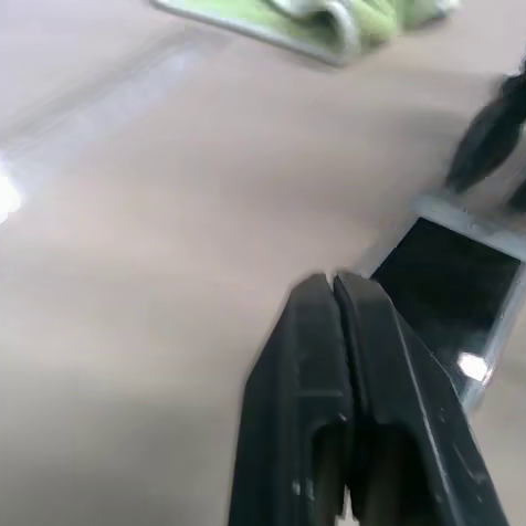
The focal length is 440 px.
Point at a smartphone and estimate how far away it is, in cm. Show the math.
Location: (456, 273)
Endpoints: (360, 262), (511, 329)
Span in the image = √((511 - 360)² + (329 - 262)²) = 165 px
Actual span ≈ 6.1 cm
Distance = focal length × actual span / span in the image = 440 × 6.1 / 165 = 16.3 cm
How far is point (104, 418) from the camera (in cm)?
12.8
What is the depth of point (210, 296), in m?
0.164
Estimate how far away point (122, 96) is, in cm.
27.9
